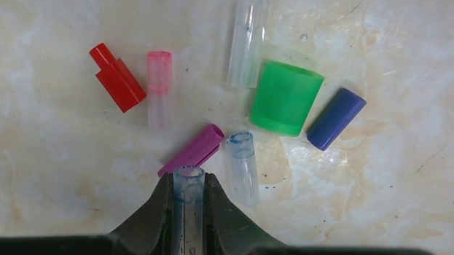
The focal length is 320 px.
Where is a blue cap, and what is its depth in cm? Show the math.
Location: (343, 108)
Endpoints: (312, 144), (354, 94)
Apparent span = sqrt((354 - 312)**2 + (144 - 94)**2) = 65 px
Real span ~ 3.0 cm
Depth = focal length * real span / apparent span = 320 * 3.0 / 65 = 14.8 cm
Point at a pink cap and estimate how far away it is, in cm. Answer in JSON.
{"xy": [159, 57], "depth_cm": 15.2}
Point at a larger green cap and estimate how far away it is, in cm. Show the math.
Location: (289, 84)
Endpoints: (258, 90), (311, 107)
Apparent span = sqrt((311 - 258)**2 + (107 - 90)**2) = 56 px
Real span ~ 2.5 cm
Depth = focal length * real span / apparent span = 320 * 2.5 / 56 = 14.3 cm
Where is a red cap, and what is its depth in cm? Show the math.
Location: (116, 77)
Endpoints: (94, 48), (135, 104)
Apparent span = sqrt((135 - 94)**2 + (104 - 48)**2) = 69 px
Real span ~ 3.3 cm
Depth = focal length * real span / apparent span = 320 * 3.3 / 69 = 15.3 cm
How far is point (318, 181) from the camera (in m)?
0.174
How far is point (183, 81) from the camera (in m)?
0.161
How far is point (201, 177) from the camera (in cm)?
12.7
